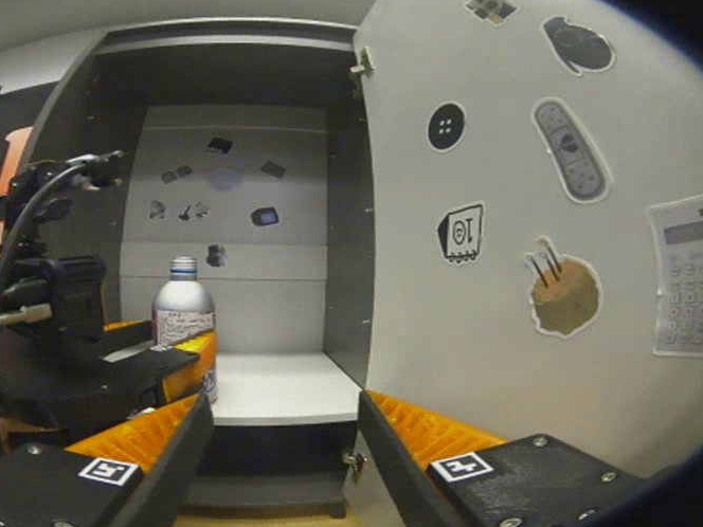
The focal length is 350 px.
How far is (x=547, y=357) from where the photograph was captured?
0.422 feet

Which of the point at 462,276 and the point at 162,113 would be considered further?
the point at 162,113

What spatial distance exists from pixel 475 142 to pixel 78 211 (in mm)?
468

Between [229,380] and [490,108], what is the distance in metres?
0.467

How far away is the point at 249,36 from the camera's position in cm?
36.5

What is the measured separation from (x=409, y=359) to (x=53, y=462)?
0.252 metres

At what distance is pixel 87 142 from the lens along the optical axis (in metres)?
0.325

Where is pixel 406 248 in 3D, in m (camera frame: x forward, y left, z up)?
(0.280, -0.046, 0.014)

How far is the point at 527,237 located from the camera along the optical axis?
0.148 m

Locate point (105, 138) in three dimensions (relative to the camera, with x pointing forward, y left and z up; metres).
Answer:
(0.381, 0.365, 0.228)

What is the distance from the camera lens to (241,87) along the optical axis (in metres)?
0.522

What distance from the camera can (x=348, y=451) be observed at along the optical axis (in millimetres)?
387

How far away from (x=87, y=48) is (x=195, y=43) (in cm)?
15.9

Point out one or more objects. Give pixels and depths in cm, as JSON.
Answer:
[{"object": "white cabinet door", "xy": [554, 249], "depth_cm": 13.1}, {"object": "bottle", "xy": [183, 303], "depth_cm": 30.6}]

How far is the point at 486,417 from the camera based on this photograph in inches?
6.36

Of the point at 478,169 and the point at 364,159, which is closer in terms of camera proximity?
the point at 478,169

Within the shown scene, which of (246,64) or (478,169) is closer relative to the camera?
(478,169)

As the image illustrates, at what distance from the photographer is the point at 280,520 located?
1.284 ft
